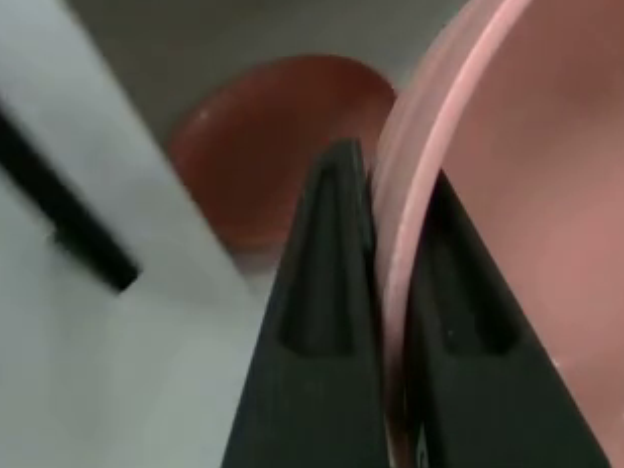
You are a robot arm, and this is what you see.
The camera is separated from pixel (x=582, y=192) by 0.166 m.
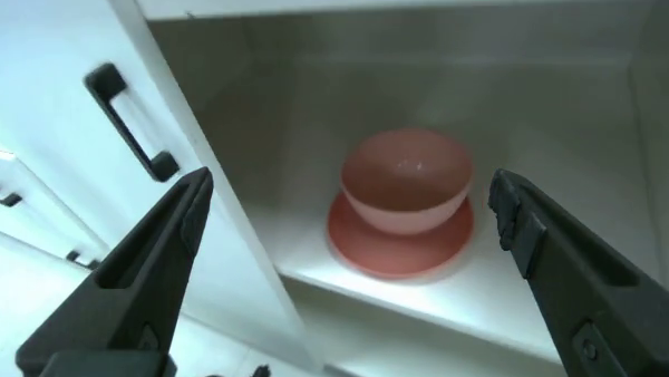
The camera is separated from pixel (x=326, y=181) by 0.486 m.
